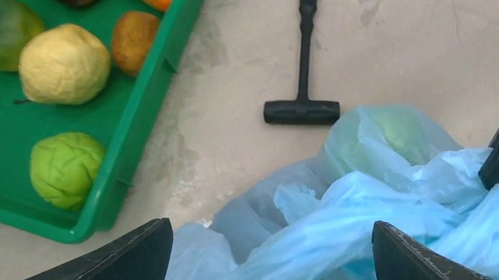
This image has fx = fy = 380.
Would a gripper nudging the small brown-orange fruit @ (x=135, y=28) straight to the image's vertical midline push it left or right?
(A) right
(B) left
(A)
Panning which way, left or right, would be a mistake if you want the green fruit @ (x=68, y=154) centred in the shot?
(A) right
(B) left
(A)
